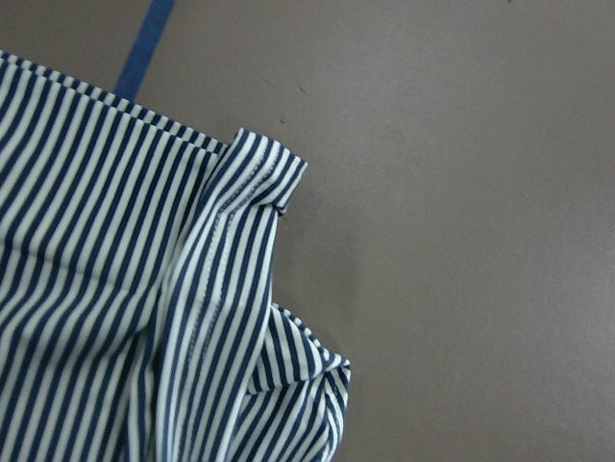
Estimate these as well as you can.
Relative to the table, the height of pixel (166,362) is 20 millimetres.
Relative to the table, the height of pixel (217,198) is 17 millimetres.
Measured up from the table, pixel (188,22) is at 0 millimetres.
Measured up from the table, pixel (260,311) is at 19 millimetres.
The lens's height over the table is 211 millimetres.
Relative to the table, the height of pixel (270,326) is 16 millimetres.
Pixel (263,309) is 19 millimetres above the table.
